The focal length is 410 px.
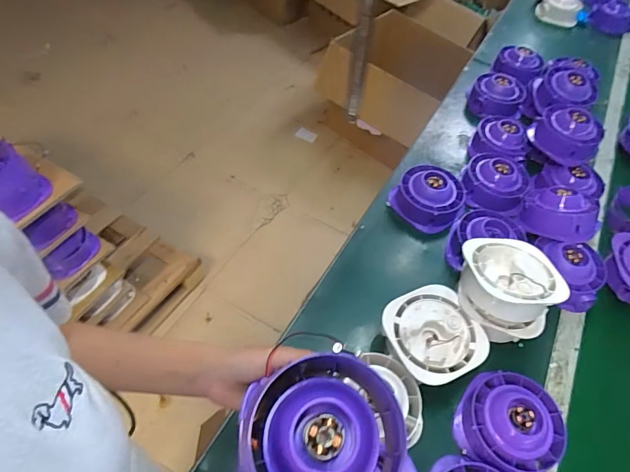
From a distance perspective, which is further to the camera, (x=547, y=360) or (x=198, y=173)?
(x=198, y=173)

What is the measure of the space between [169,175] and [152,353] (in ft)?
5.675

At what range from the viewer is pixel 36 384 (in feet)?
0.736

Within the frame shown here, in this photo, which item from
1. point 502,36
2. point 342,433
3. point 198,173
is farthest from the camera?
point 198,173

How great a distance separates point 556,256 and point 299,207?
1.169 m

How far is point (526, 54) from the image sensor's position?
3.515 feet

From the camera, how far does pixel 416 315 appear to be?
613 mm

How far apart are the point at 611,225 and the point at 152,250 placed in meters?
1.329

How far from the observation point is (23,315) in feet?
0.745

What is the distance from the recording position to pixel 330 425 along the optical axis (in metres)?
0.317

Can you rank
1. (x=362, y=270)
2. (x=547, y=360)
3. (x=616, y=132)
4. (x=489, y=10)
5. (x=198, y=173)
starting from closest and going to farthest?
1. (x=547, y=360)
2. (x=362, y=270)
3. (x=616, y=132)
4. (x=198, y=173)
5. (x=489, y=10)

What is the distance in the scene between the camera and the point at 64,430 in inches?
9.10

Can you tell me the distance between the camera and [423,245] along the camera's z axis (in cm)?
77.9

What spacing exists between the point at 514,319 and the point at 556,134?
1.539 ft

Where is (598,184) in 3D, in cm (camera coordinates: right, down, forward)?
(58.4, -10.7, 80.5)

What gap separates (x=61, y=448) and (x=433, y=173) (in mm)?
711

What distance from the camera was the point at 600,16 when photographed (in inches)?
51.28

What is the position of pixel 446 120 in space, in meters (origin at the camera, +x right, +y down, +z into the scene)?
(0.326, -0.286, 0.987)

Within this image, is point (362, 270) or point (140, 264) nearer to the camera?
point (362, 270)

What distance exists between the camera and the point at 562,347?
656 millimetres

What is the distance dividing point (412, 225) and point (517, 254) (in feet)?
0.711

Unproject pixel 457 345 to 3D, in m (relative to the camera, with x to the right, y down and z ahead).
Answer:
(0.218, 0.166, 0.608)

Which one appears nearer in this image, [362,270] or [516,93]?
[362,270]
